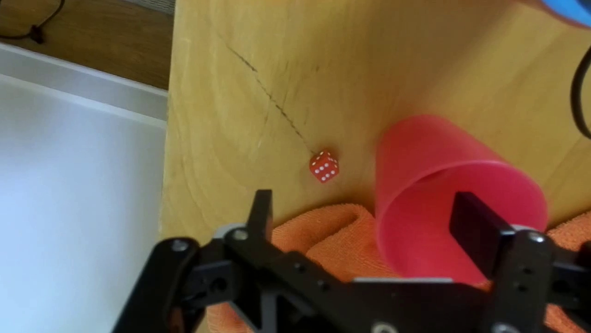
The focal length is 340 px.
The segment joining the pink cup at pixel x=424, y=143 and the red die at pixel x=324, y=167 has a length of 7.3 cm.
